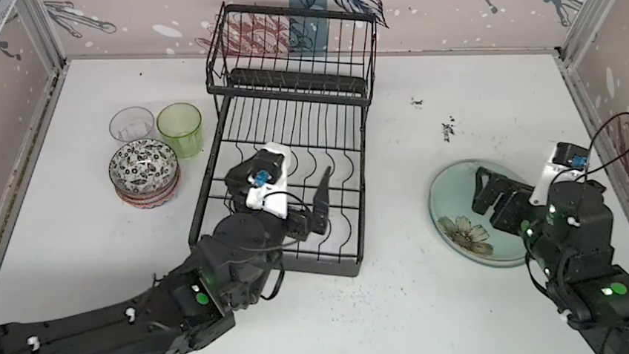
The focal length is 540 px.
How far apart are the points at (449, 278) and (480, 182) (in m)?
0.213
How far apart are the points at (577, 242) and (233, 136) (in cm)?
63.8
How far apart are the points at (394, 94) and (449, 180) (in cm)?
24.9
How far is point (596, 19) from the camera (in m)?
1.175
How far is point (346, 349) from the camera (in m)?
0.839
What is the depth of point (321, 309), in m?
0.871
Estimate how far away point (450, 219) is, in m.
0.937
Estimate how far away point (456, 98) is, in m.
1.152
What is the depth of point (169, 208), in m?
0.978
